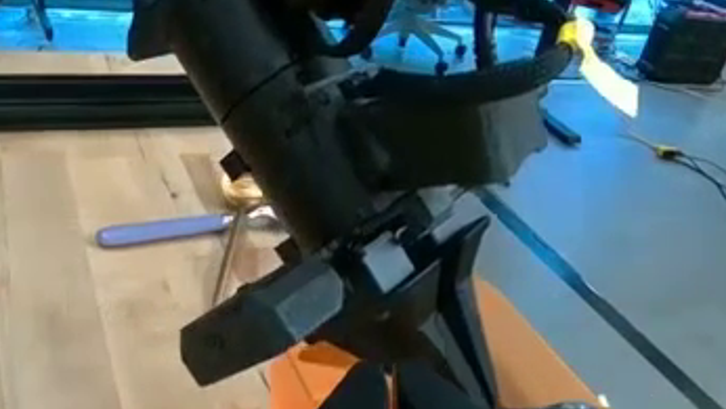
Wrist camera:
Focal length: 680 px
- Is the spot at (659, 135) nearer than 5.4 m to the camera or not?
(a) Yes
(b) No
- a
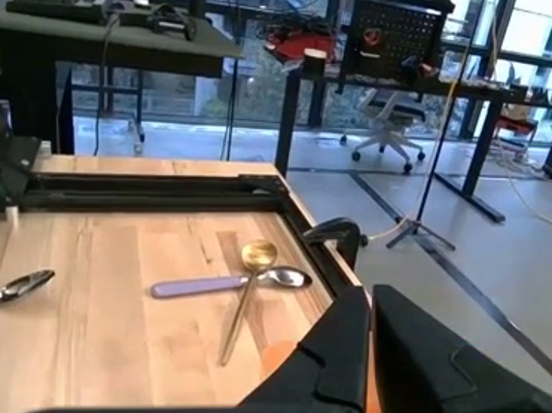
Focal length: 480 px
- Is the spot at (258, 146) nearer than 2 m to the camera or not?
(a) Yes
(b) No
- b
